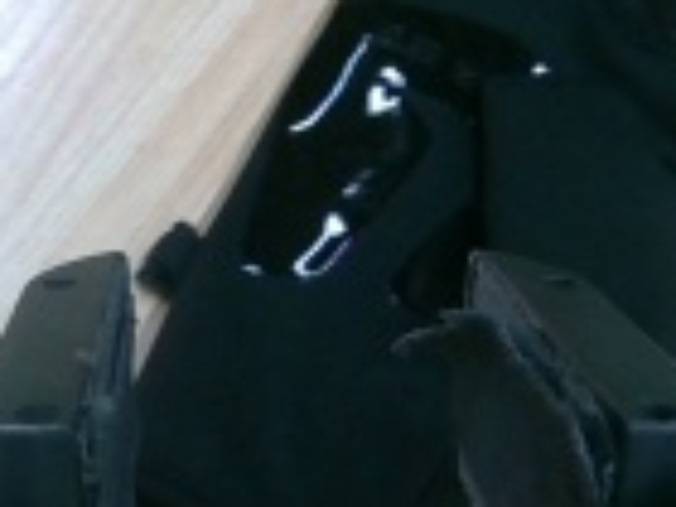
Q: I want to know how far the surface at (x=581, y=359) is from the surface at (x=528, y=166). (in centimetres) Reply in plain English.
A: Taking depth into account, the surface at (x=581, y=359) and the surface at (x=528, y=166) are 12.2 cm apart.
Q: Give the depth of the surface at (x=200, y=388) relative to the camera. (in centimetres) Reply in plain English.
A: Along the camera's viewing axis, the surface at (x=200, y=388) is 17.5 cm out.
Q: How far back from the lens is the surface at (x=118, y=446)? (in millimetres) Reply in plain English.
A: The distance from the camera to the surface at (x=118, y=446) is 93 mm.
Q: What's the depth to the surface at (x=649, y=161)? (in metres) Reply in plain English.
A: The z-distance from the camera to the surface at (x=649, y=161) is 0.217 m.
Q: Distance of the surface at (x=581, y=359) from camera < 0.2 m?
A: yes
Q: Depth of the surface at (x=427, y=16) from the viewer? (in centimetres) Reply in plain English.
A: The depth of the surface at (x=427, y=16) is 22.1 cm.
